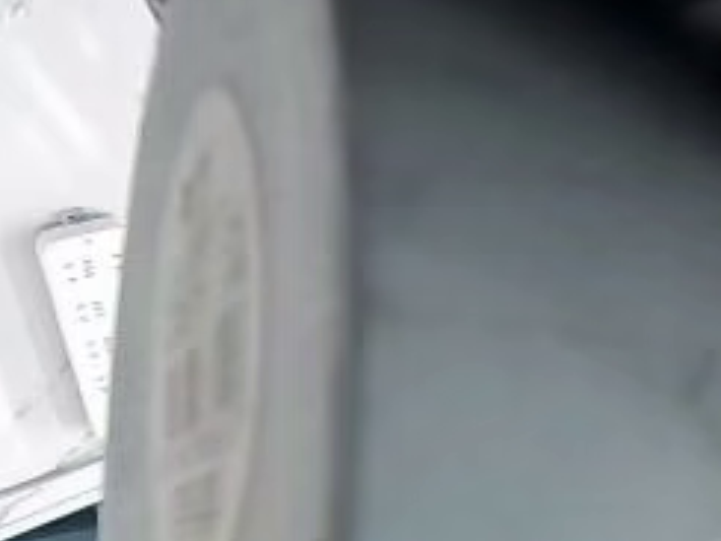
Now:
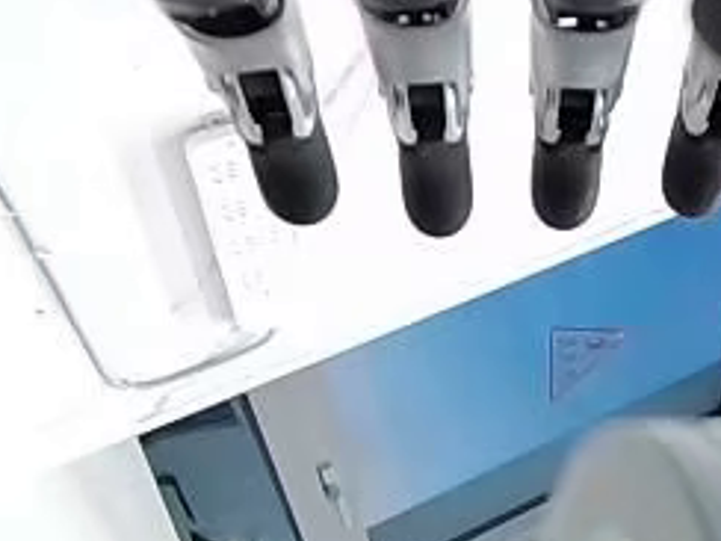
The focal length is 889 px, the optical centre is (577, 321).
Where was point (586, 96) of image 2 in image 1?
moved
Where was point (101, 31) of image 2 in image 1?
out of view
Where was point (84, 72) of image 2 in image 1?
out of view
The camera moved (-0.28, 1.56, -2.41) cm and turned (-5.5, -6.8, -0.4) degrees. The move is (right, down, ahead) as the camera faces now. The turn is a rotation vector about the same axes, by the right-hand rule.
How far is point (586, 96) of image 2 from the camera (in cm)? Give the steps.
In image 1: it moved, so can't triangulate
Depth ≈ 18.9 cm
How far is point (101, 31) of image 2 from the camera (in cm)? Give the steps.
In image 1: out of view, so can't triangulate
Depth ≈ 66.3 cm
